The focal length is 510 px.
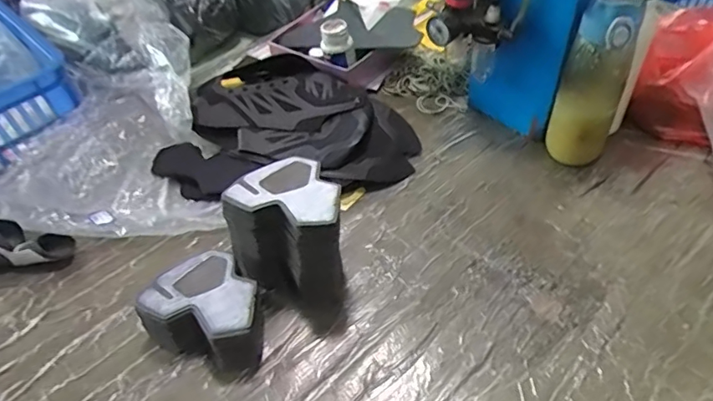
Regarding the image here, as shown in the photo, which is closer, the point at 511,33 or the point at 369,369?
the point at 369,369

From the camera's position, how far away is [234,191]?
0.544 m

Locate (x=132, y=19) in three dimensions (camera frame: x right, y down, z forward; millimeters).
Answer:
(-366, -297, 853)

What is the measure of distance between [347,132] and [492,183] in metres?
0.215

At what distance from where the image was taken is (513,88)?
2.329ft

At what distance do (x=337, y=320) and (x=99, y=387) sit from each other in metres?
0.252

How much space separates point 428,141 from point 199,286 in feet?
1.286

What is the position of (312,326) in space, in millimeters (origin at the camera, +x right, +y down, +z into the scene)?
(-49, 140, 576)

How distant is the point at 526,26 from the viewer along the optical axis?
24.83 inches

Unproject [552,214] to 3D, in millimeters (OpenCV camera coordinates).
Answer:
(258, 18, 662)

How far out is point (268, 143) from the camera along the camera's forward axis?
28.30 inches

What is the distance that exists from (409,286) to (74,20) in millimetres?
671

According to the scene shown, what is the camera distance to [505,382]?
520 mm

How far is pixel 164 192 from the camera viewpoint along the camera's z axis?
28.26 inches

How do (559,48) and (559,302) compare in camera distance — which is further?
(559,48)

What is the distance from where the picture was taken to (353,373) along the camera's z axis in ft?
1.758

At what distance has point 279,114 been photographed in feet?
2.451

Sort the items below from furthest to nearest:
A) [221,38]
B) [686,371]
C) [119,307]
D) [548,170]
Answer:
[221,38] > [548,170] > [119,307] > [686,371]

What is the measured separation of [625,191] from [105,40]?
0.796m

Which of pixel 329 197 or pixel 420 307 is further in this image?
pixel 420 307

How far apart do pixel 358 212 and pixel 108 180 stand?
355 millimetres

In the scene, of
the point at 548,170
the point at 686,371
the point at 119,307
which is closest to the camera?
the point at 686,371

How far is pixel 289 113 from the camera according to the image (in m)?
0.745
